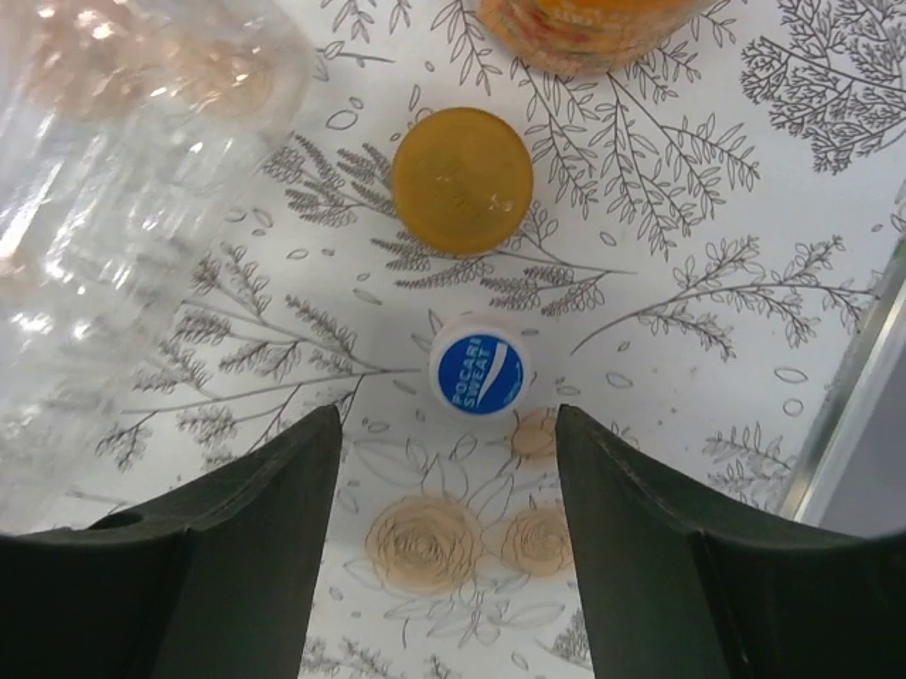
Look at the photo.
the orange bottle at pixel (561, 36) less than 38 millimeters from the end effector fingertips no
